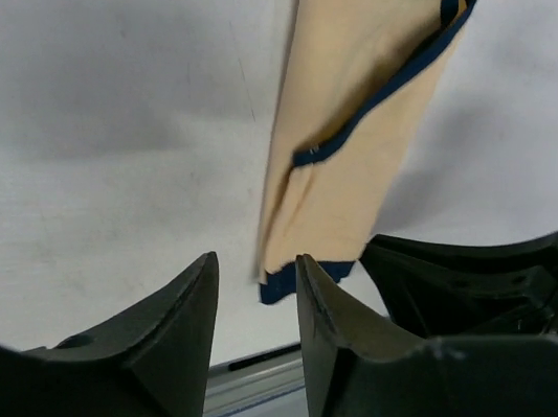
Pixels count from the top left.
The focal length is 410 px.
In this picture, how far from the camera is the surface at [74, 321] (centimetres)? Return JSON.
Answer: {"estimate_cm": 21.7}
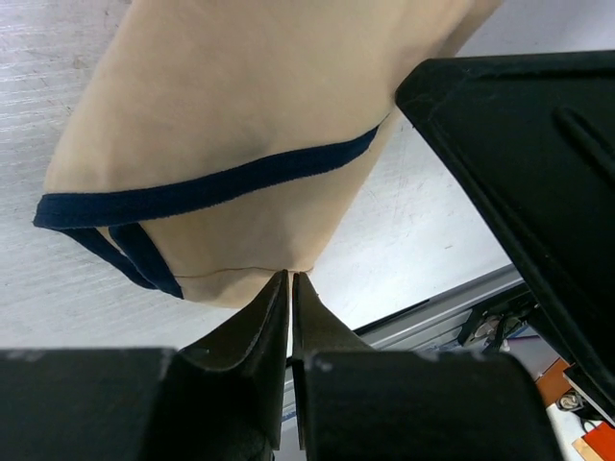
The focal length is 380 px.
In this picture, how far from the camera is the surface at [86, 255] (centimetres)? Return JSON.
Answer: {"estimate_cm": 13.2}
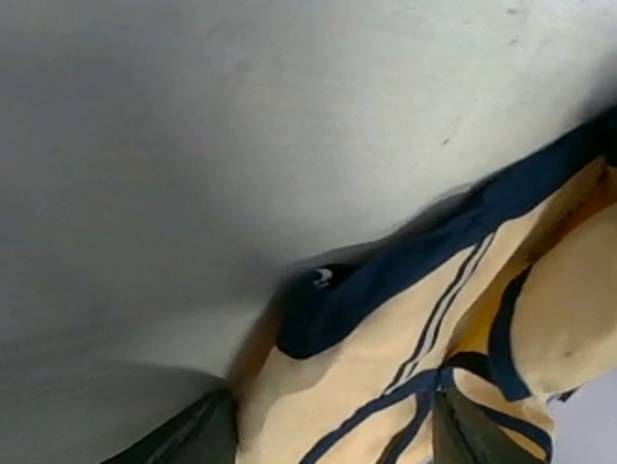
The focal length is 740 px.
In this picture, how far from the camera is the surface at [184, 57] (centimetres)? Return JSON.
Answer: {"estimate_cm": 7.9}
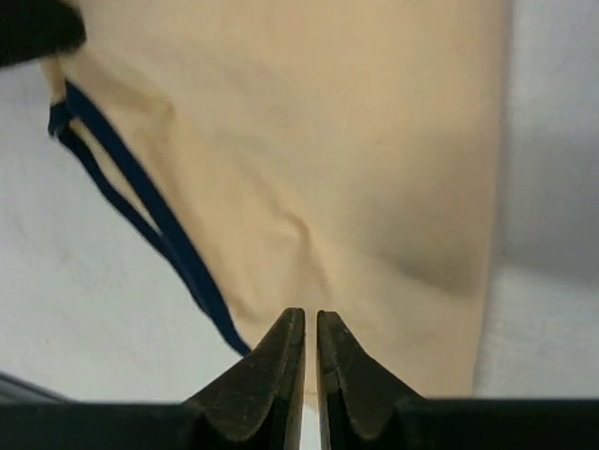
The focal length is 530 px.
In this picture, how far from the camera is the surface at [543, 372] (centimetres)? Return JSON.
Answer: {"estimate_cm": 17.8}
